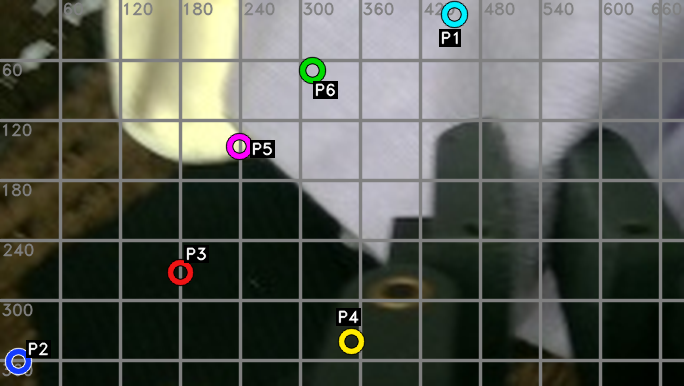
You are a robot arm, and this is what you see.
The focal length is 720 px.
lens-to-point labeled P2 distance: 19.6 centimetres
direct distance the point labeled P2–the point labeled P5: 8.4 centimetres
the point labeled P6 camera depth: 13.4 centimetres
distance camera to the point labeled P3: 16.9 centimetres
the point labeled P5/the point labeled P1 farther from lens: the point labeled P5
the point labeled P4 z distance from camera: 6.6 centimetres
